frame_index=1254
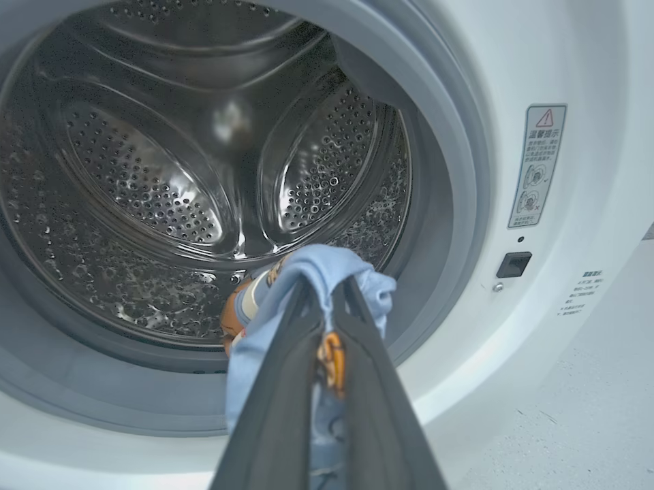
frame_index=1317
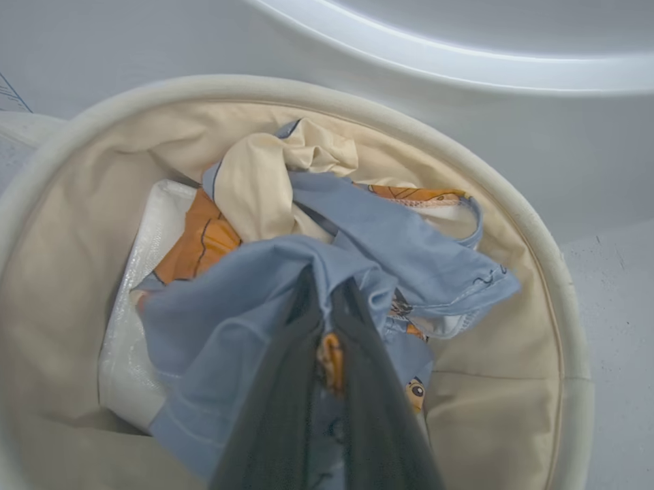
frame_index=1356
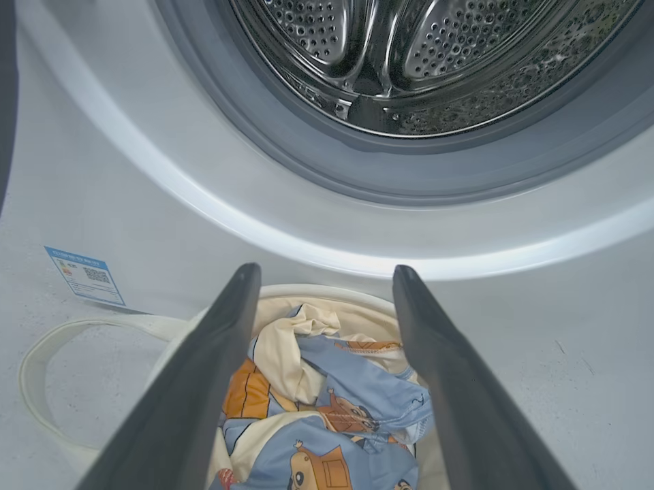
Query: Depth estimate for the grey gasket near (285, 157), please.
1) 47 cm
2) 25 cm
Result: 2)
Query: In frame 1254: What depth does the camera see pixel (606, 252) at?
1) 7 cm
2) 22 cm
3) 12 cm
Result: 2)
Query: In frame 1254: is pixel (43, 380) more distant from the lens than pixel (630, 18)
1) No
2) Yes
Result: 2)
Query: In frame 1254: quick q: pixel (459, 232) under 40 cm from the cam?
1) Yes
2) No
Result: 1)
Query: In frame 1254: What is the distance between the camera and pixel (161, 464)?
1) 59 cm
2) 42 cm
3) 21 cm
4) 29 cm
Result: 4)
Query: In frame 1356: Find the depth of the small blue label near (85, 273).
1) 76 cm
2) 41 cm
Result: 2)
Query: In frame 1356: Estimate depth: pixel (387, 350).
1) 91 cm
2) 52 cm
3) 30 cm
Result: 3)
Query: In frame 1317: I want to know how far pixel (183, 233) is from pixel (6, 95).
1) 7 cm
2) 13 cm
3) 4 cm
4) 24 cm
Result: 4)
